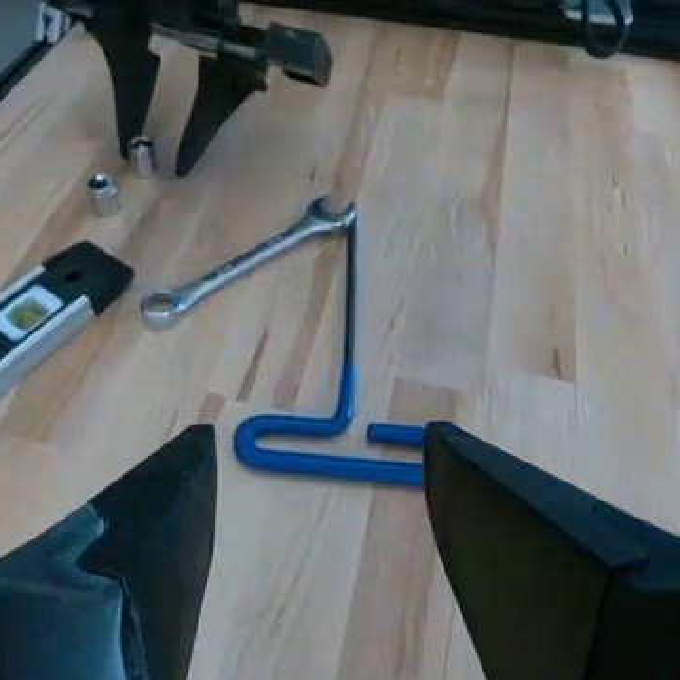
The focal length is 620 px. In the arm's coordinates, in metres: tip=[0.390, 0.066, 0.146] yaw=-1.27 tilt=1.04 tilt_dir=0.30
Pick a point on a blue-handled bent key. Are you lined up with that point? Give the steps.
Blue-handled bent key: pixel (335, 428)
Going straight down, the gripper lands at: (295, 654)
Gap right in the picture ≈ 0.021 m
Gap up in the picture ≈ 0.094 m
Picture right, in the arm's axes = (cos(yaw), sin(yaw)) = (cos(-1.27), sin(-1.27)) = (0.296, -0.955)
Picture up, in the arm's axes = (-sin(yaw), cos(yaw)) = (0.955, 0.296)
Move = gap right × picture right + gap up × picture up = 0.021 × (0.296, -0.955) + 0.094 × (0.955, 0.296) = (0.096, 0.008) m
New position = tip + move = (0.390, 0.066) + (0.096, 0.008) = (0.486, 0.074) m
Distance to move = √(0.096² + 0.008²) = 0.096 m
Lined up (within 0.02 m)? 0.096 ≥ 0.02, so no
